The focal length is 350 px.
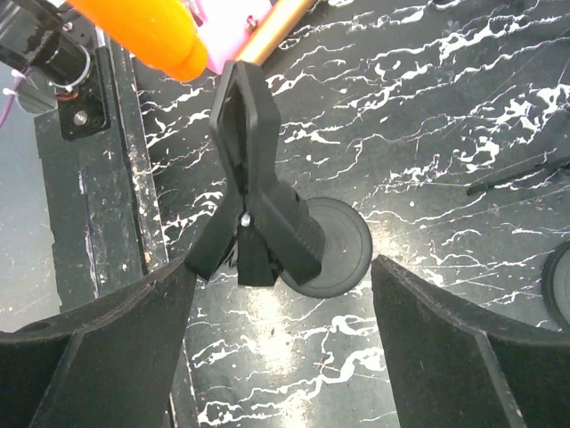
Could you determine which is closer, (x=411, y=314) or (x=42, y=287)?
(x=411, y=314)

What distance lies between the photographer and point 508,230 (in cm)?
35.5

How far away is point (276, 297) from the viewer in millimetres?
387

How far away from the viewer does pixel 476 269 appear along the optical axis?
35.5 cm

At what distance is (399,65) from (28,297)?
21.44 inches

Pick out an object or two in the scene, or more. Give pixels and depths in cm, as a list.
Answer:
- black spring clip (257, 201): 11.7 cm

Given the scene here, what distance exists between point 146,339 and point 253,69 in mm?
87

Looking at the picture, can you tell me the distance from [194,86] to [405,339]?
43.1cm

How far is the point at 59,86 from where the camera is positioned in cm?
47.1

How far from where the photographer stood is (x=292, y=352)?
0.38 m

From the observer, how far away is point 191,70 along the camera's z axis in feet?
0.56

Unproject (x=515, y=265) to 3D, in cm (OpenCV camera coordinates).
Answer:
(23.2, 4.8, 34.9)

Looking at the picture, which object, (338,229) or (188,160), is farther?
(188,160)

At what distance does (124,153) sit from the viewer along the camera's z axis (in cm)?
46.0

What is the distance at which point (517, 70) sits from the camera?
1.246 ft

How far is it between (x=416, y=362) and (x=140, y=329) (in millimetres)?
77

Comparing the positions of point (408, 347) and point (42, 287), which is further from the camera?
point (42, 287)

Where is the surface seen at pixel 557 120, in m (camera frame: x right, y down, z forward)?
(0.286, -0.102, 0.364)
